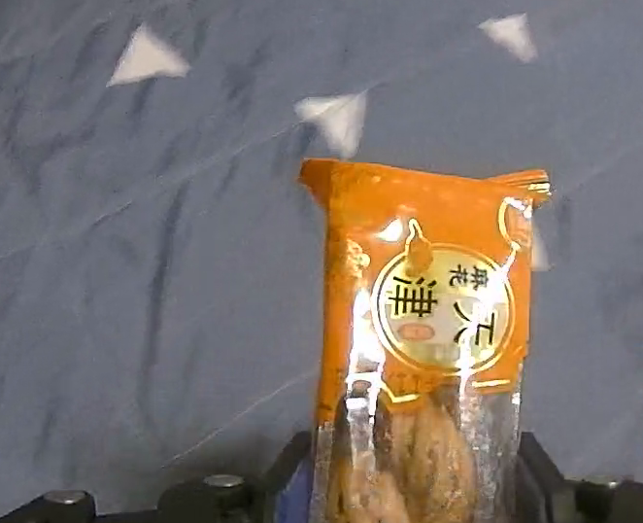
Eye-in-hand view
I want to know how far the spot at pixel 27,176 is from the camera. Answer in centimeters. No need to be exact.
30 cm
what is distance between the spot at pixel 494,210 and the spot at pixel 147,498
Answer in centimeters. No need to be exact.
16 cm
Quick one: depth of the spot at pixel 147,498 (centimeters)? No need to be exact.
24 cm
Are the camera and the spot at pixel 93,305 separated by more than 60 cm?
nope
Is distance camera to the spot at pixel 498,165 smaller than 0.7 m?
yep
